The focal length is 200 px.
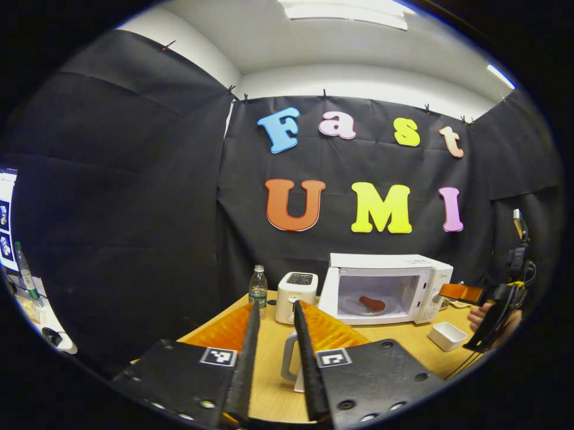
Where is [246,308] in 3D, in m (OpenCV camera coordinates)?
(-0.030, 0.081, 0.127)

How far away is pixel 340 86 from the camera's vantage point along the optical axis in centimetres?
99.5

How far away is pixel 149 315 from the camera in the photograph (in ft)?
1.755

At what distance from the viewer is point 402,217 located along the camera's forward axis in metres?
0.851

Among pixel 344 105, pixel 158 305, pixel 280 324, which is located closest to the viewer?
pixel 280 324

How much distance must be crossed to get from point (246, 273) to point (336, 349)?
3.088 feet

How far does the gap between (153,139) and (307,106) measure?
89.1 cm

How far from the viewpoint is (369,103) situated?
94.0cm

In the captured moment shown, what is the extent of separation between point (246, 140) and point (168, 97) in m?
0.526

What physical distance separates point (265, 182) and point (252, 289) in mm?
635

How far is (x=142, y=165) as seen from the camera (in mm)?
565

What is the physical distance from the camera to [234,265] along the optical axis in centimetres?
91.5

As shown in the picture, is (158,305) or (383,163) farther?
(383,163)

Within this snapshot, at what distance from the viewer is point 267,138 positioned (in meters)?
1.016

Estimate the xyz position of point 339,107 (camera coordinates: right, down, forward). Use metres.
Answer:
(0.329, -0.752, 0.970)

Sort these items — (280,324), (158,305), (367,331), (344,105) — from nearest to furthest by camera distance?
(367,331)
(280,324)
(158,305)
(344,105)

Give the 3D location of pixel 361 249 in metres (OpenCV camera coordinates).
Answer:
(0.365, 0.192, 0.870)

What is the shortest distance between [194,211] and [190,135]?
1.370 feet

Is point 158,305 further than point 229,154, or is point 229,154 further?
point 229,154

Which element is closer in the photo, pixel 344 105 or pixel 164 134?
pixel 164 134

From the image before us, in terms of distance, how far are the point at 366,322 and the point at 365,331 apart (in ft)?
0.115

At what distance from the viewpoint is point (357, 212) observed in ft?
2.962

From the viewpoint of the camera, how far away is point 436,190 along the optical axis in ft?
2.686
